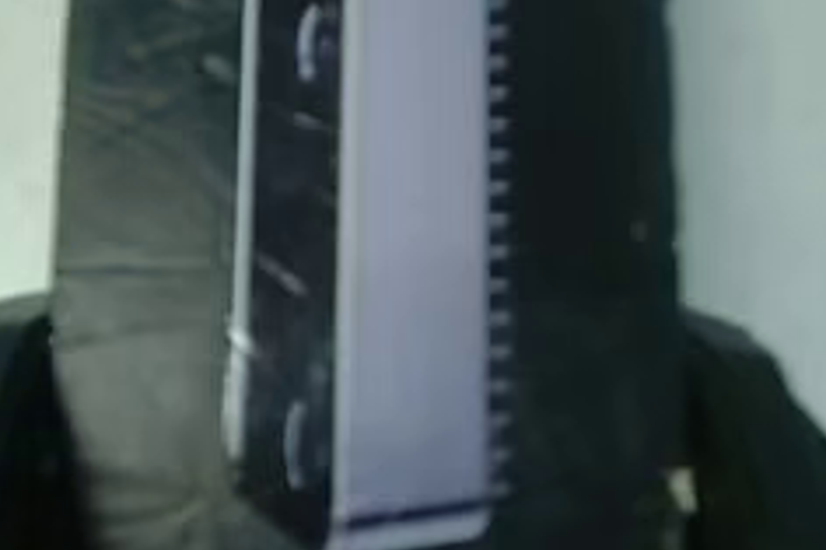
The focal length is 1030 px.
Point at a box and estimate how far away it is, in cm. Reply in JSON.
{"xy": [302, 78], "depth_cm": 9.2}
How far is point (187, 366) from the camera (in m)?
0.088
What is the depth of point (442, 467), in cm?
8.5
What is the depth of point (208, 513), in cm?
8.5
